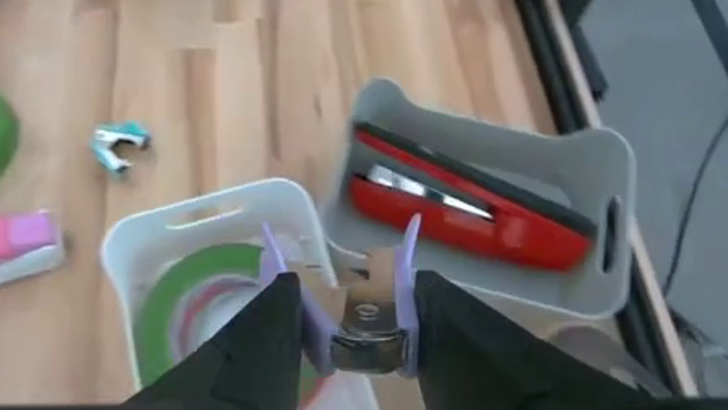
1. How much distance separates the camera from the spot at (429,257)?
Its depth is about 0.408 meters.
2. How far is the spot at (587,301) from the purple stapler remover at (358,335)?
The distance is about 0.306 meters.
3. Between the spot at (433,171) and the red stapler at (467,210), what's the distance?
Roughly 0.038 meters.
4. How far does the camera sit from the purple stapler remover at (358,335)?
The purple stapler remover at (358,335) sits about 0.096 meters away.
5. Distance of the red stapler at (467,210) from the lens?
Maybe 0.391 meters.
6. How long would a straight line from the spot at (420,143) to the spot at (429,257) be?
Estimated: 0.092 meters.
